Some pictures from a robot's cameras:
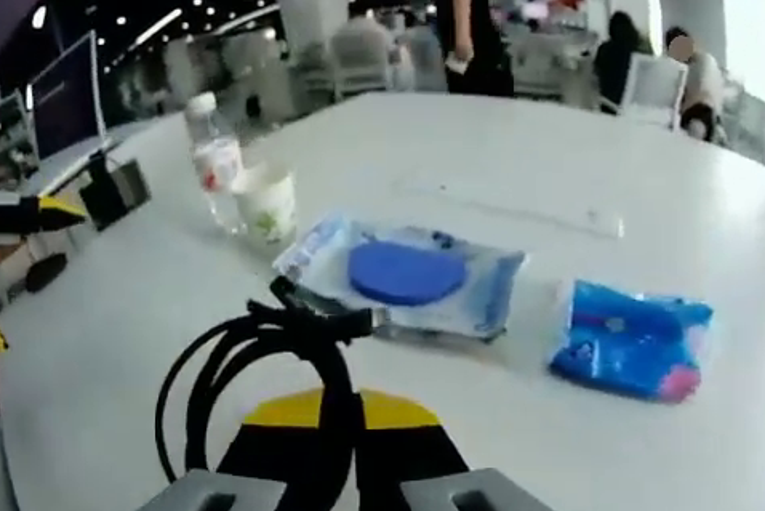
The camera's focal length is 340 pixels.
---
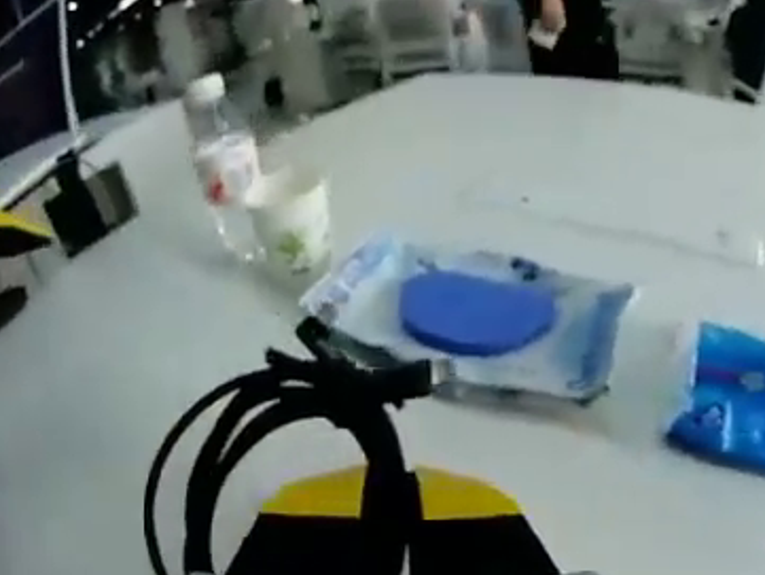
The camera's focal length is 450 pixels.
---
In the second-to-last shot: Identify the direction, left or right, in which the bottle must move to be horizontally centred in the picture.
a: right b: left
a
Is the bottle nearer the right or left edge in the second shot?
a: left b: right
a
